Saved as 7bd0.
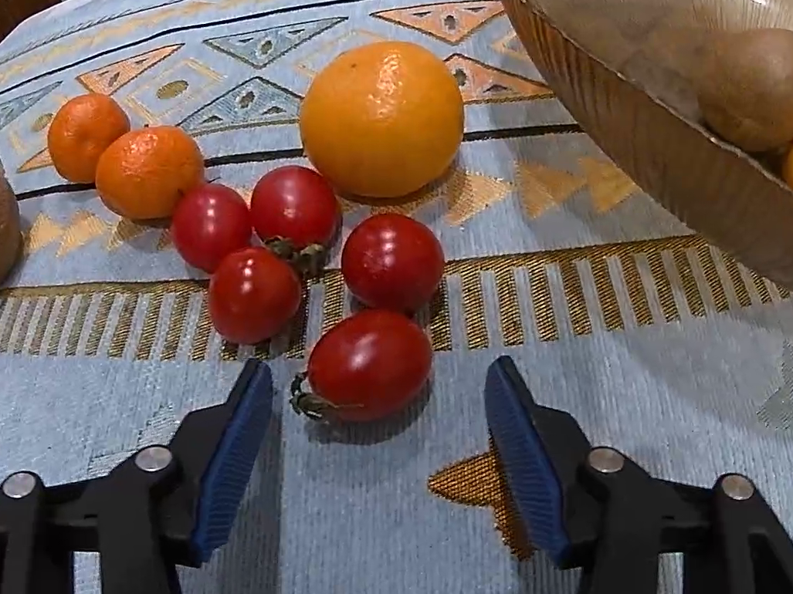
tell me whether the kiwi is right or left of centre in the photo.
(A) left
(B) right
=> (B) right
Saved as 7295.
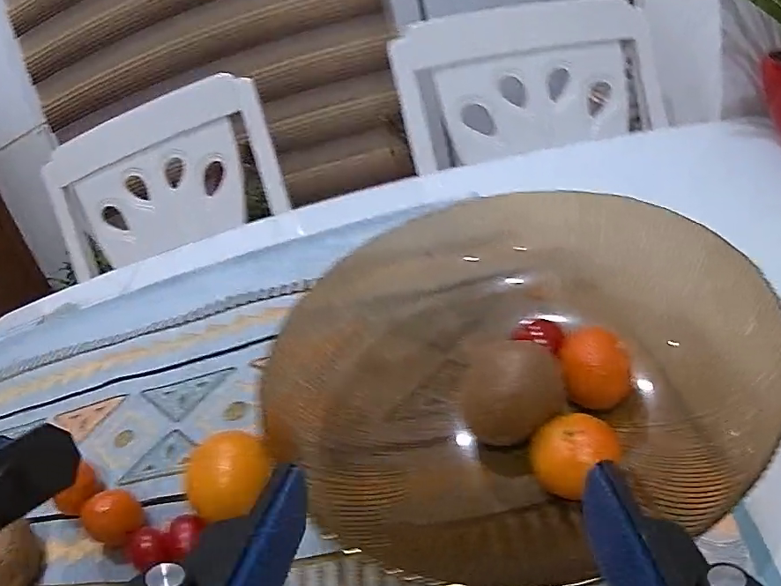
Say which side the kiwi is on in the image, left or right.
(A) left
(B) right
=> (B) right
